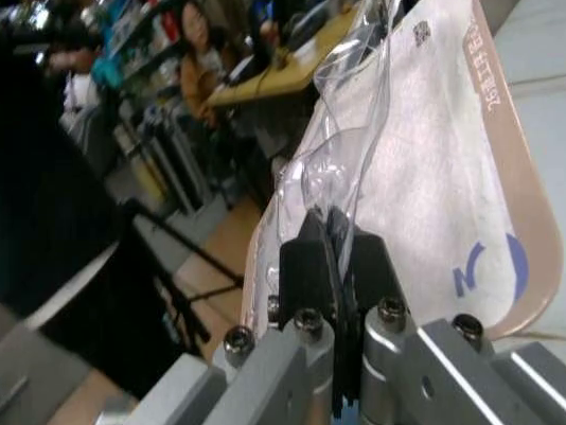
Q1. distance from camera to the spot at pixel 247,182? Answer in a sentence.
A1. It's roughly 2.3 m from the lens.

Q2. Which is closer to where the photo was taken from, the spot at pixel 267,85 or the spot at pixel 229,235? Answer in a sentence.
A2. The closer one is the spot at pixel 267,85.

Q3. How far from the spot at pixel 506,32 is the spot at pixel 229,235? Tell me briefly.
A3. Somewhere around 2.0 m.

Q4. Compute the depth of the spot at pixel 506,32 in camera coordinates. Tell me briefly.
A4. Approximately 0.7 m.

Q5. How far from the spot at pixel 269,144 is the spot at pixel 239,243? Tell me briefly.
A5. Around 0.6 m.

Q6. Which one is deeper in the image, the spot at pixel 80,301 or the spot at pixel 269,144? Answer in a sentence.
A6. The spot at pixel 269,144 is the more distant one.

Q7. If you stretched a string from the spot at pixel 267,85 straight to the spot at pixel 247,182, how long would it be? Tell me briefly.
A7. Looks like 0.8 m.

Q8. Can you tell how far the spot at pixel 239,243 is from the camera? Tell me briefly.
A8. 2.3 m or so.

